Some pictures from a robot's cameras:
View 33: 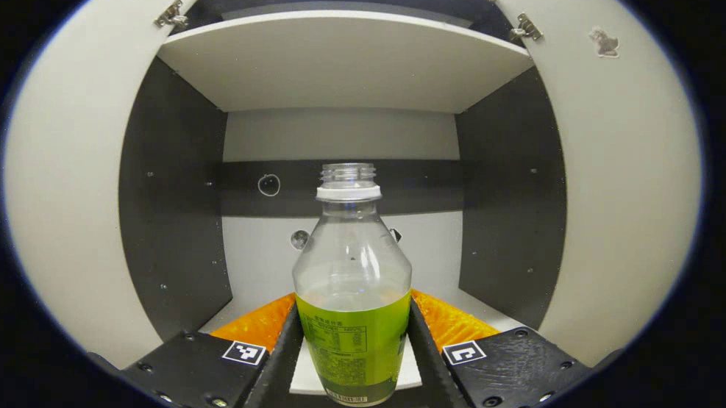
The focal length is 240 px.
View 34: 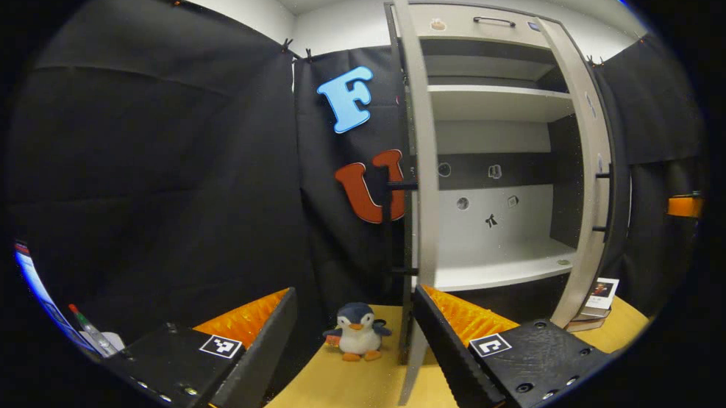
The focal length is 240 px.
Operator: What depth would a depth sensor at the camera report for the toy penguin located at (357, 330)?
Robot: 60.4 cm.
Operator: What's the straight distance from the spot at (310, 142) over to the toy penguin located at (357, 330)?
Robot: 88.0 cm.
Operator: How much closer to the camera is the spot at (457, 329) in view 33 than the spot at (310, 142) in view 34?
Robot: 94.0 cm.
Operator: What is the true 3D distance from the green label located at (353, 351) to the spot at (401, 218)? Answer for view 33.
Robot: 36.5 cm.
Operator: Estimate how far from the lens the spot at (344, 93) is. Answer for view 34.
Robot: 99.0 cm.
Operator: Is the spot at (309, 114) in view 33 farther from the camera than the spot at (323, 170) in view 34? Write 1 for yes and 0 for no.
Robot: 0
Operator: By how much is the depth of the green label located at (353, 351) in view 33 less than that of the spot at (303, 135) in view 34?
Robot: 93.0 cm.
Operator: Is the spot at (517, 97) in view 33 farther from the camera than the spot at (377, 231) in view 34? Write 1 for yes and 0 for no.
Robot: 0
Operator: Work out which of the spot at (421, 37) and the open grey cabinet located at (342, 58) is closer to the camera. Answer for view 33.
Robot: The spot at (421, 37).
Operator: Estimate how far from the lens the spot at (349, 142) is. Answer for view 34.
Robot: 102.6 cm.
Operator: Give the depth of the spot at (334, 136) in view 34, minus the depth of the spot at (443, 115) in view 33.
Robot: 57.4 cm.
